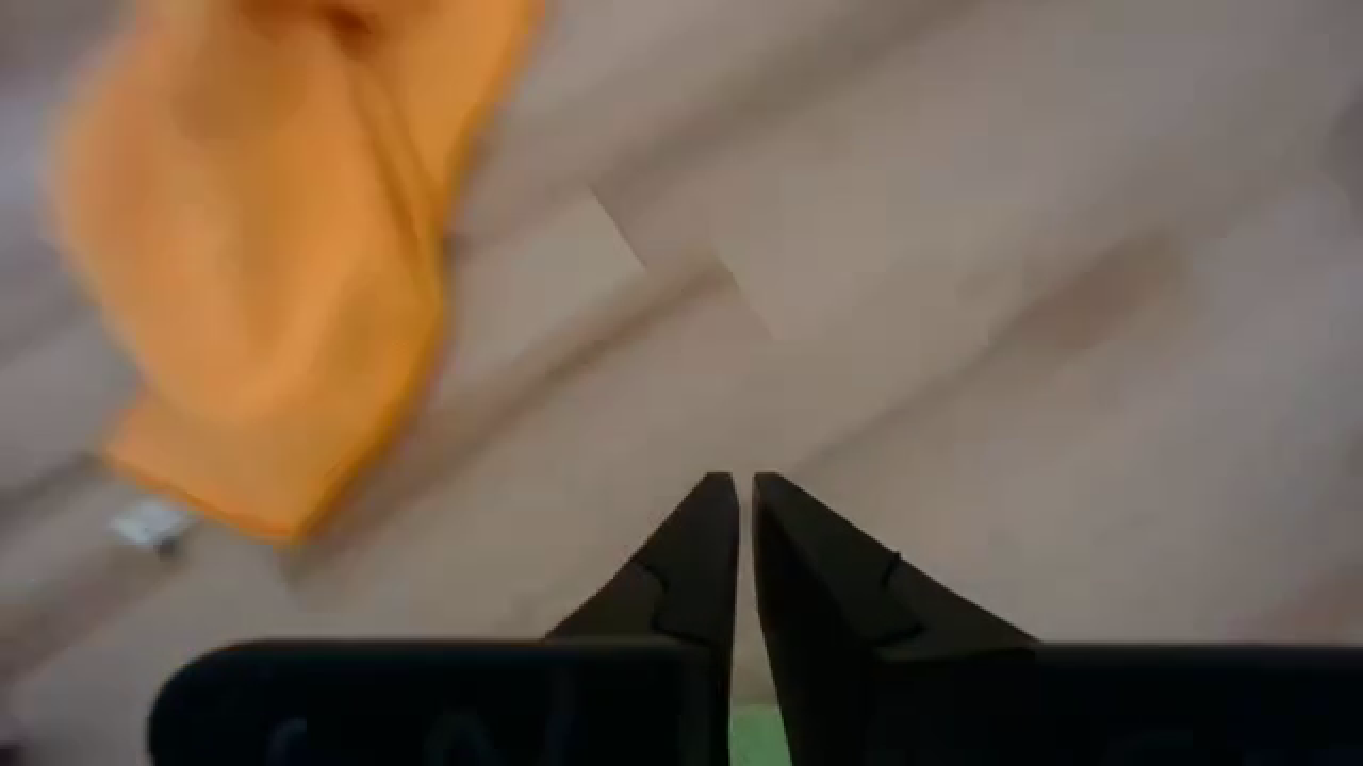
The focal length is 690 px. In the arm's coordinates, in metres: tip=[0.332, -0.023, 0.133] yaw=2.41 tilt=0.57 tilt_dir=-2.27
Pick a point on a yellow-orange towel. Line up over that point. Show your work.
Yellow-orange towel: pixel (277, 118)
Spot straight below the gripper: (724, 527)
Error right in the picture ≈ -0.161 m
Error up in the picture ≈ 0.146 m
Picture right, in the arm's axes = (cos(yaw), sin(yaw)) = (cos(2.41), sin(2.41)) = (-0.744, 0.668)
Picture up, in the arm's axes = (-sin(yaw), cos(yaw)) = (-0.668, -0.744)
Move = error right × picture right + error up × picture up = -0.161 × (-0.744, 0.668) + 0.146 × (-0.668, -0.744) = (0.022, -0.216) m
New position = tip + move = (0.332, -0.023) + (0.022, -0.216) = (0.354, -0.239) m
Length of the move = √(0.022² + (-0.216)²) = 0.217 m
Lined up to begin with (within 0.02 m)? 0.217 ≥ 0.02, so no
